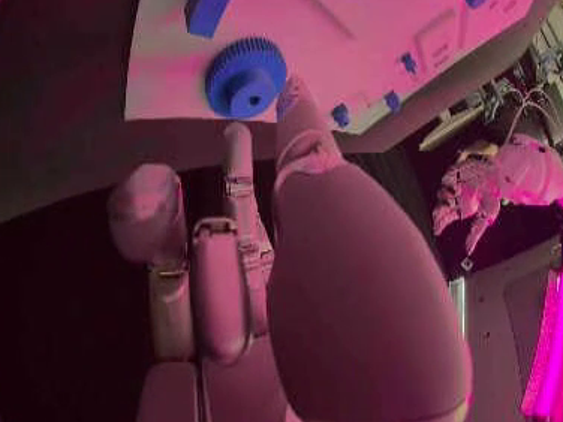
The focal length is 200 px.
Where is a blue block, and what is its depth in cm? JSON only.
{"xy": [201, 18], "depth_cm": 6.3}
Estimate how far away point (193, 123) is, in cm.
15.7
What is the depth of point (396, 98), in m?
0.276
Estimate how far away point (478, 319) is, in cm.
145.4
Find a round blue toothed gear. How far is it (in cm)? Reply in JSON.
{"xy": [243, 78], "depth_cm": 11.9}
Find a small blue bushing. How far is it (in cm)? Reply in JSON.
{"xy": [340, 114], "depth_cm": 24.8}
